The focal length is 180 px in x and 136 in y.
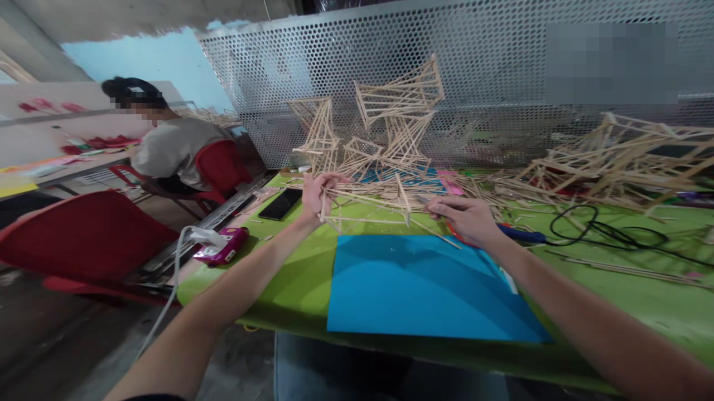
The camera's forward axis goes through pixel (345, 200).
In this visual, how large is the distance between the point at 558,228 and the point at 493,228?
0.29 metres

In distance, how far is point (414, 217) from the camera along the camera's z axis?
43.5 centimetres

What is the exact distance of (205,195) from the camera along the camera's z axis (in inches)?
53.28

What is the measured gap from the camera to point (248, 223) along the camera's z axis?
0.47 m

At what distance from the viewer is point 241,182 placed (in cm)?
161.5

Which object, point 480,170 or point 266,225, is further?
point 480,170

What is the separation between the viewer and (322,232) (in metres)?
0.42

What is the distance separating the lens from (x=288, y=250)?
313mm

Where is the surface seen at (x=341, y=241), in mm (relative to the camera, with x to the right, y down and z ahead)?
(-8, 121, 392)

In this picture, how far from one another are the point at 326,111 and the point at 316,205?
0.36 meters

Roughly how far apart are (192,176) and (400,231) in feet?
4.73

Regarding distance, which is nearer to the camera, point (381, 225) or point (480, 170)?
point (381, 225)

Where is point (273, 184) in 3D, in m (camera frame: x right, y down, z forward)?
(-0.261, -0.079, 0.638)

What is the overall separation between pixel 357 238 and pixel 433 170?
0.48 meters

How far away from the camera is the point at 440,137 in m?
0.71

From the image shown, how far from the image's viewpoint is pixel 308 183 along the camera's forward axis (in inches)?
11.69

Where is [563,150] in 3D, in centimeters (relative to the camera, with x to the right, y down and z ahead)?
(62.4, -19.2, 50.1)

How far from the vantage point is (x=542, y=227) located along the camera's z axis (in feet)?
1.30

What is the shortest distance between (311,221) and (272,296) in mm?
181

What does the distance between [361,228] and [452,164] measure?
1.694ft
